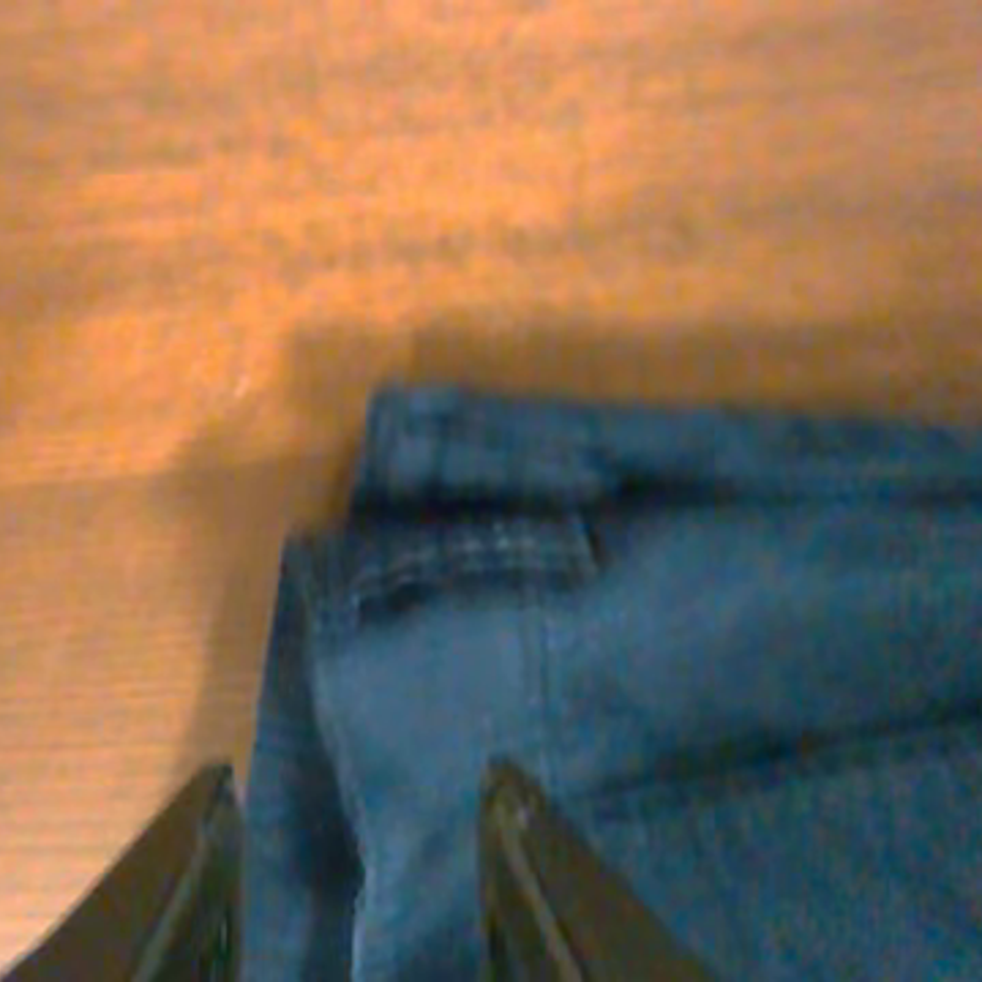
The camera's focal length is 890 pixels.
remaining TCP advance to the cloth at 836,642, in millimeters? 77 millimeters more.
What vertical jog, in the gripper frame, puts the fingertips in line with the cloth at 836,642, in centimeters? Move the gripper 3.4 centimeters down.
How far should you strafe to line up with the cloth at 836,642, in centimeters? My estimate is 9.6 centimeters right.
